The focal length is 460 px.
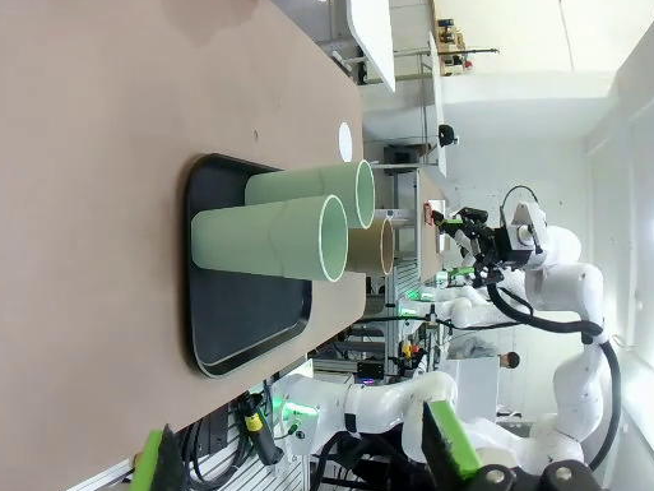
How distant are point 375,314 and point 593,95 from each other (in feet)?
8.112

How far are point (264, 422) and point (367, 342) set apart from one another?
153.3cm

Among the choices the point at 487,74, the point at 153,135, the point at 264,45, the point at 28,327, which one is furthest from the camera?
the point at 487,74

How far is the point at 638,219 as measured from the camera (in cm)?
284.8

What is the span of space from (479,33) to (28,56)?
12.111 ft

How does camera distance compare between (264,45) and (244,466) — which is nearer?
(264,45)

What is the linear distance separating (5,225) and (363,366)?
2161 mm

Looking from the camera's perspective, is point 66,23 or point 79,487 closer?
point 66,23

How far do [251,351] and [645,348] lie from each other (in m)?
3.181

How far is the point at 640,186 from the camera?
278.6 cm

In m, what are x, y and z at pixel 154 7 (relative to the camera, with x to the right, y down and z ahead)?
(-0.172, -0.244, 0.405)

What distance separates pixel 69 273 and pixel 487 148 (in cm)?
384.8

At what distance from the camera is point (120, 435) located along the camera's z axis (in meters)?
0.382

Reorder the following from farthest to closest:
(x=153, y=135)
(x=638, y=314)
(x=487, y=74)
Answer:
1. (x=487, y=74)
2. (x=638, y=314)
3. (x=153, y=135)

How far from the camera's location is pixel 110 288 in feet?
1.243

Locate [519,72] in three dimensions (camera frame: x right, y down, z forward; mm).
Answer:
(1499, -1336, 3205)

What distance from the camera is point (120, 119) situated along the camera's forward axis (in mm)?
380

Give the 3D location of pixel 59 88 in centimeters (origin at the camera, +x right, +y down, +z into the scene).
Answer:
(-20.9, -12.5, 30.7)

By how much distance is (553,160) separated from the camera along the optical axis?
3583 mm

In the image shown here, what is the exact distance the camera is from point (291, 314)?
769 mm

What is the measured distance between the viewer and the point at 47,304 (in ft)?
1.015

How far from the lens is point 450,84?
3.346m

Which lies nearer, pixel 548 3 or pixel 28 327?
pixel 28 327
